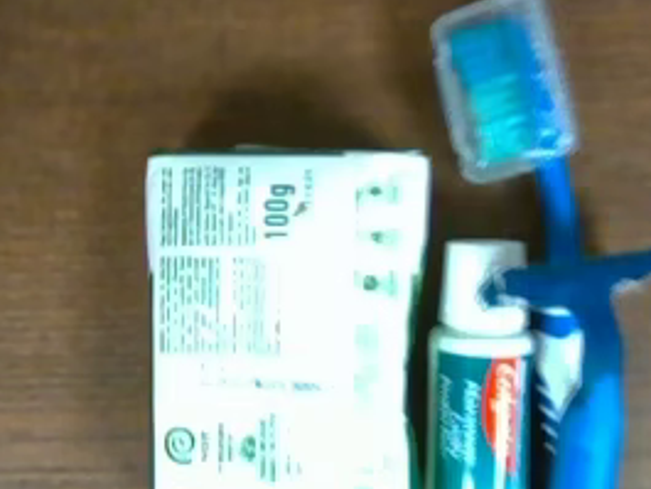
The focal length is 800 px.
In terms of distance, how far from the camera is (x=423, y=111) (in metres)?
0.184

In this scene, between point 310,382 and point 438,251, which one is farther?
point 438,251

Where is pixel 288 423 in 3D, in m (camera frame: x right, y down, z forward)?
(-0.007, 0.035, 0.154)

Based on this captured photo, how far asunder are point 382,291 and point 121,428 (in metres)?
0.076

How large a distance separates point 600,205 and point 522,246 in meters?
0.028

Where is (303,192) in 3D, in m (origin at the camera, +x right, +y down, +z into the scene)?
(-0.004, -0.010, 0.155)

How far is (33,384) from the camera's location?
0.187 m

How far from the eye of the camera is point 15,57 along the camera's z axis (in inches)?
7.29

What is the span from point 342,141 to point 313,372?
0.057 metres

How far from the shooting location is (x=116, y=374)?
0.612 ft

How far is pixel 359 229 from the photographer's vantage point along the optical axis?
0.155 m

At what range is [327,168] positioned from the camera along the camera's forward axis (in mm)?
156

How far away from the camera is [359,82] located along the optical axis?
0.605 feet

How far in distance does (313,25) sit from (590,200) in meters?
0.074

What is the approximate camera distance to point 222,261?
0.156 m

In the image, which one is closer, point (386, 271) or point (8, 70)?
point (386, 271)

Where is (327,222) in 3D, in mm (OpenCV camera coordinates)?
(0, -4, 155)

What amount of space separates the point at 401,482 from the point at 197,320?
52 mm

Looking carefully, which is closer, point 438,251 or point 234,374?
point 234,374

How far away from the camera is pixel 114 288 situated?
186 millimetres

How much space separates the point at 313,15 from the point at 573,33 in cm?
5.8
